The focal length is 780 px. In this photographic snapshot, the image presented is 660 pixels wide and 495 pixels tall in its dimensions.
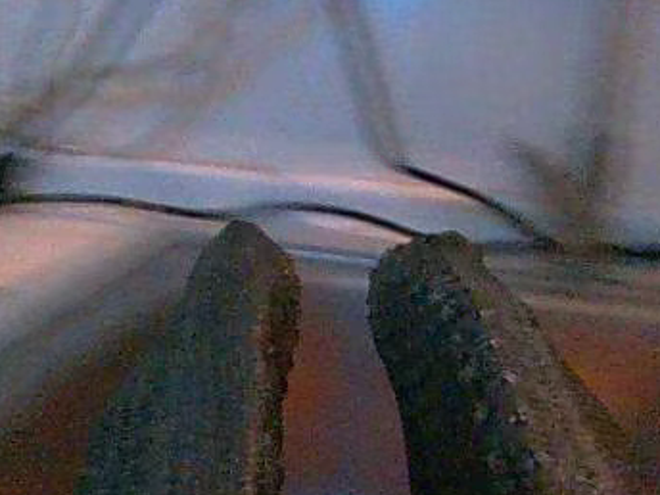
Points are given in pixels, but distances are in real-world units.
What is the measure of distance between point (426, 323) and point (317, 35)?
1.554 ft

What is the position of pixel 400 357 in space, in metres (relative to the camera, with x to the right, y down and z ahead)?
(0.008, 0.013, 0.091)

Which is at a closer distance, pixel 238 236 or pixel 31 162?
pixel 238 236

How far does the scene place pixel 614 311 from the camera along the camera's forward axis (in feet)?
1.534

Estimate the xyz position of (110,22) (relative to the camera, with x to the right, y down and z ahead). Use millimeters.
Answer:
(-160, -164, 547)

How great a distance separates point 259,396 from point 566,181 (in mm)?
496

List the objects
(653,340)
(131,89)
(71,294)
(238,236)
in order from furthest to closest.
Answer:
(131,89) → (653,340) → (71,294) → (238,236)

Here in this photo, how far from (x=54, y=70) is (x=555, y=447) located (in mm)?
567

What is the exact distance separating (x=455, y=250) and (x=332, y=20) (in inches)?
18.07

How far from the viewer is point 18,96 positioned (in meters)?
0.574

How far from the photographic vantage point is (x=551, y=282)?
19.07 inches

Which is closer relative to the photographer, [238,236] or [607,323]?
[238,236]

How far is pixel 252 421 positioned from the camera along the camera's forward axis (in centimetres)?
6.6

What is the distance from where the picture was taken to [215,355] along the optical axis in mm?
72

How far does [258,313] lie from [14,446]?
0.207m

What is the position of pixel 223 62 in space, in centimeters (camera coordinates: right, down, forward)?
(-7.6, -13.2, 54.6)

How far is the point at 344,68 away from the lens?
536 millimetres

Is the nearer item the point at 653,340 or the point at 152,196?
the point at 653,340

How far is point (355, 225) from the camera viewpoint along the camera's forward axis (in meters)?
0.555

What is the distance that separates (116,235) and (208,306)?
430mm

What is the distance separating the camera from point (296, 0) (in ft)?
1.725

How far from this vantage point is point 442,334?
8.1 centimetres

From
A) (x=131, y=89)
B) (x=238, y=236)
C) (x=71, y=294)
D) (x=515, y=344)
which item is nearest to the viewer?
(x=515, y=344)
